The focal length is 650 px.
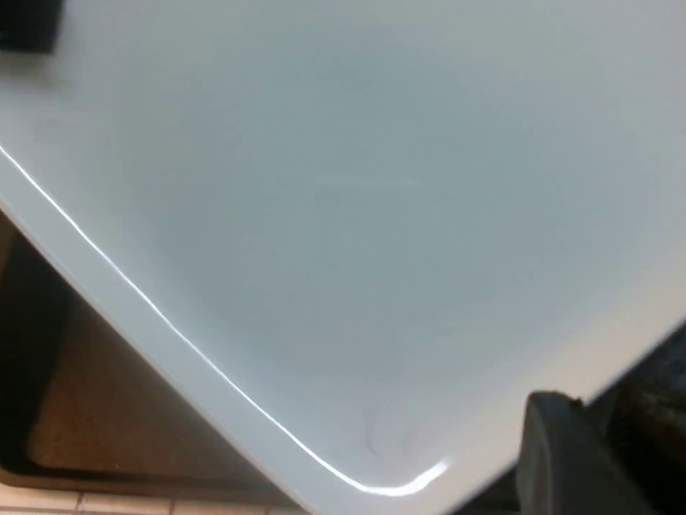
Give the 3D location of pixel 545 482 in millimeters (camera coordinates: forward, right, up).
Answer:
(76, 24, -26)

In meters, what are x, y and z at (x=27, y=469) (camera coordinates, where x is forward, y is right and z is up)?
(0.336, -0.162, -0.109)

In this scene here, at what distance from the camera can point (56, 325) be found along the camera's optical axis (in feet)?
1.217

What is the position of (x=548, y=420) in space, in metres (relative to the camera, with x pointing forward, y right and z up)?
(0.089, 0.028, -0.022)

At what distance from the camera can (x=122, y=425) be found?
0.341 meters

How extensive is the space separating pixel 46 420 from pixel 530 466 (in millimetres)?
325

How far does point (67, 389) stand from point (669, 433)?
326 mm

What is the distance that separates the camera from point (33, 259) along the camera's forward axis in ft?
1.226

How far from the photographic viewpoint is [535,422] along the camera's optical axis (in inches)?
3.60

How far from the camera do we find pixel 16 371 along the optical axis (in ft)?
1.163

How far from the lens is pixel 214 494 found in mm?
315

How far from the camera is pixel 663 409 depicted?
104 millimetres

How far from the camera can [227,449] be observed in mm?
327

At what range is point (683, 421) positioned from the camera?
9.9 cm
